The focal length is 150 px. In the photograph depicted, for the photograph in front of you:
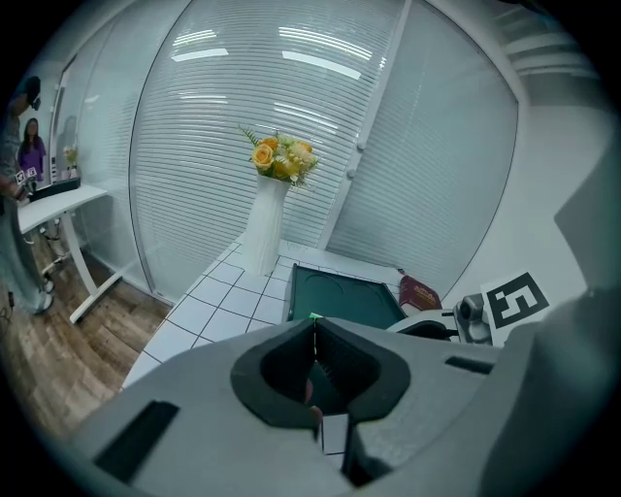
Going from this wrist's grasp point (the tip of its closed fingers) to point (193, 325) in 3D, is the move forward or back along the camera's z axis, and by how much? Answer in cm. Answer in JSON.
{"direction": "forward", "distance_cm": 8.0}

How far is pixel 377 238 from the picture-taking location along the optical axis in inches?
25.29

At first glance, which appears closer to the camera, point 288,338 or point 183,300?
point 288,338

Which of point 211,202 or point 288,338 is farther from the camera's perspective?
point 211,202

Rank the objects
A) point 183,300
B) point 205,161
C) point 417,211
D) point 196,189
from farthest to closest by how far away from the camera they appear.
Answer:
point 417,211 > point 196,189 > point 205,161 > point 183,300

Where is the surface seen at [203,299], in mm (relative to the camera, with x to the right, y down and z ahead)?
(-214, 101, 241)

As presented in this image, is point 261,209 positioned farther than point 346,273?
No

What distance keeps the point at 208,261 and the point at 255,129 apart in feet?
2.058

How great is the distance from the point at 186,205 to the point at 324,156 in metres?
0.627

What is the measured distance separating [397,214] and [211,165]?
81.4 cm

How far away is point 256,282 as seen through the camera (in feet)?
1.106

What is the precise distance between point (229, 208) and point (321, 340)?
2.030 ft

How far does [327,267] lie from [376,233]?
304mm

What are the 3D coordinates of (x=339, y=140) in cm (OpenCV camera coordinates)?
(10.0, -39.8, 46.3)

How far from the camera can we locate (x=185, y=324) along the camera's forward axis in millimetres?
184

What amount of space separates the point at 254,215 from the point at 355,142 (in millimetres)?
457

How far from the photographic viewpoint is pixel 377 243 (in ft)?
2.141

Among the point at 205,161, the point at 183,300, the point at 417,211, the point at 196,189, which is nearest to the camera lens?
the point at 183,300

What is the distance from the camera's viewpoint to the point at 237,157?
18.46 inches

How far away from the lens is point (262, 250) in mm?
334

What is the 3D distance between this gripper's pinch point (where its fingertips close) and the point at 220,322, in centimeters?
21.5

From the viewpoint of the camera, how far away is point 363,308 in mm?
276

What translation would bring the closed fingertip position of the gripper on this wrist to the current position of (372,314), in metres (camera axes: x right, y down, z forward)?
(0.112, 0.078, 0.156)

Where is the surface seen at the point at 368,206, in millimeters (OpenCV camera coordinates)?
(235, -175, 577)

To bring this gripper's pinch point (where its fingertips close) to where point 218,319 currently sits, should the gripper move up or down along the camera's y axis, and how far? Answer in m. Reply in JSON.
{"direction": "down", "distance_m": 0.075}

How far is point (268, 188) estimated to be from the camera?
28.1cm

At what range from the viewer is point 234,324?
0.740ft
